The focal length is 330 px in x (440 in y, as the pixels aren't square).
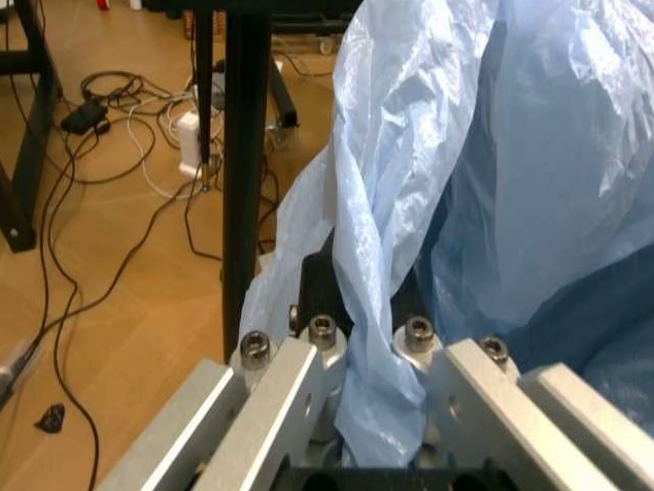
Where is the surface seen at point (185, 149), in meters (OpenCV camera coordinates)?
(-0.515, -0.264, 1.215)

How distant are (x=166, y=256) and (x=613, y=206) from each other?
1.096m

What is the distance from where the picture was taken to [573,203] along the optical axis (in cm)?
12.0

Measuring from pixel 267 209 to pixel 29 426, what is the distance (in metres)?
0.763

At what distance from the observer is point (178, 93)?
1566 mm

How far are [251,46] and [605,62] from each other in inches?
11.20

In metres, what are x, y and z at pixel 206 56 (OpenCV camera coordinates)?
(-0.339, -0.399, 0.935)

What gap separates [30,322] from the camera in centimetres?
86.0

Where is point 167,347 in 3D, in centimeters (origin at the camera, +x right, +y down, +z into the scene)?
(-41.9, 20.0, 87.3)

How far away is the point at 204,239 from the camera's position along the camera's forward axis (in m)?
1.095

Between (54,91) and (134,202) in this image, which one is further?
(54,91)

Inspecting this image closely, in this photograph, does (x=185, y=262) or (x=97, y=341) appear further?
(x=185, y=262)

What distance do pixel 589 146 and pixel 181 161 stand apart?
4.495 ft

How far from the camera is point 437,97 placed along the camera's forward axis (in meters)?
0.110

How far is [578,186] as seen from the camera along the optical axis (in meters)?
0.118

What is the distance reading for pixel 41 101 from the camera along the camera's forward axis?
1272 mm

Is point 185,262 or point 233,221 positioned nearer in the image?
point 233,221

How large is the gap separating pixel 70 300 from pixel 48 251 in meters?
0.181

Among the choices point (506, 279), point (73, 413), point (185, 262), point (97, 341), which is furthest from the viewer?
point (185, 262)

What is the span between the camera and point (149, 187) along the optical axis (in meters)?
1.194

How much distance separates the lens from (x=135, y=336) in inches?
34.57

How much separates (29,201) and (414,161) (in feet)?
4.336

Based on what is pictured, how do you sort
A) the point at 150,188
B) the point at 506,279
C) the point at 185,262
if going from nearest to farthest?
the point at 506,279
the point at 185,262
the point at 150,188
